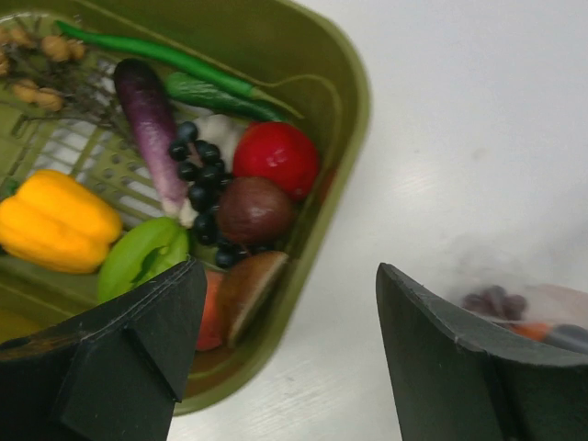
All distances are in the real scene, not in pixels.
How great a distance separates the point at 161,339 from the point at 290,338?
0.985 ft

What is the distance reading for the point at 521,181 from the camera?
44.5 centimetres

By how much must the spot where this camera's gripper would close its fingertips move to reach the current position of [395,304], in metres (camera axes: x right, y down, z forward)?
(0.031, 0.006, -0.035)

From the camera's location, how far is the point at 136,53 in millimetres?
376

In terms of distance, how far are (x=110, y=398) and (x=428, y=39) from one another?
0.49 metres

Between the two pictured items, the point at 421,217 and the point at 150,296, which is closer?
the point at 150,296

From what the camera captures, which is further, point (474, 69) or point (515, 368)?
point (474, 69)

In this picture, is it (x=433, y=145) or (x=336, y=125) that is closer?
(x=336, y=125)

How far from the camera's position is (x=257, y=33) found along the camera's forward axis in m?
0.31

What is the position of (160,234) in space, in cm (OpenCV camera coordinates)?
(-10.9, 1.2, 32.8)

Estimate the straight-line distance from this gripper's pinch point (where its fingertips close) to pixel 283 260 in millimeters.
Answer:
107

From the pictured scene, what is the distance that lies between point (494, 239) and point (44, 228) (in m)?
0.43

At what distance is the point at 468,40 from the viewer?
0.47m

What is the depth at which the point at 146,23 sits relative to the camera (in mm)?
365

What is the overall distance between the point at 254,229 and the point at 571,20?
0.50 meters

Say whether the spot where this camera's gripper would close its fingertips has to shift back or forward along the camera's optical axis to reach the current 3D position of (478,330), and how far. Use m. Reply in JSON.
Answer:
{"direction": "back", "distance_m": 0.067}

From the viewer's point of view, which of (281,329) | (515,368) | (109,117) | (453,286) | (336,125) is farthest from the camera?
(453,286)

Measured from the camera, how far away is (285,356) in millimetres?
389

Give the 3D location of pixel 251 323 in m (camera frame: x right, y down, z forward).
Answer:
(-0.027, 0.066, 0.253)

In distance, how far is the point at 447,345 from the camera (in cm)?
7.4

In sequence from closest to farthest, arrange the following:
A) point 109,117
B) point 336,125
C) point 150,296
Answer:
point 150,296 → point 336,125 → point 109,117

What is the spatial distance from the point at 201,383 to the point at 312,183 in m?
0.17

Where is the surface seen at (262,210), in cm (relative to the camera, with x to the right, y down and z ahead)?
(-2.2, -0.7, 28.2)

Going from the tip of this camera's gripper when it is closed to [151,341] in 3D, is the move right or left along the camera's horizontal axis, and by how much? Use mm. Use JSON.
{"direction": "left", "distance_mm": 34}

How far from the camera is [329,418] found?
0.38 meters

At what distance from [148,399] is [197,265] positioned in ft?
0.17

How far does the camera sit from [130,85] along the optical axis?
1.159ft
